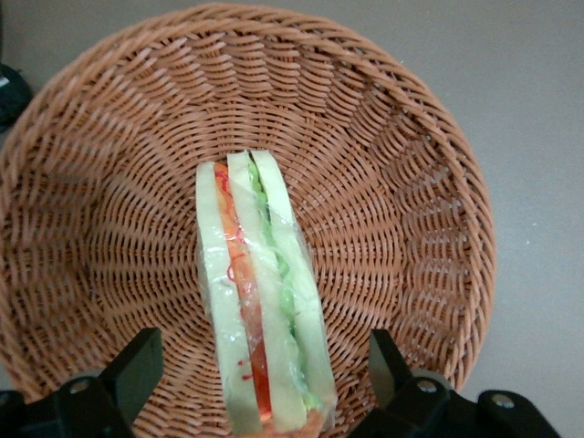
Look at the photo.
Prompt: how far left or right do the fingers have to go to be in line with the sandwich near x=259, y=275
Response: Probably 0.004 m to the left.

Prompt: What is the depth value of the sandwich near x=259, y=275?
Response: Around 0.165 m.

Prompt: Is the reddish-brown wicker basket near x=437, y=165 positioned less than 0.1 m from the arm's fingertips? True or false?
Response: false

Prompt: Please report the up or down distance, in the wrist camera image, between the gripper's pointing line and the sandwich near x=259, y=275.
Response: Moving 0.028 m up aligns it.

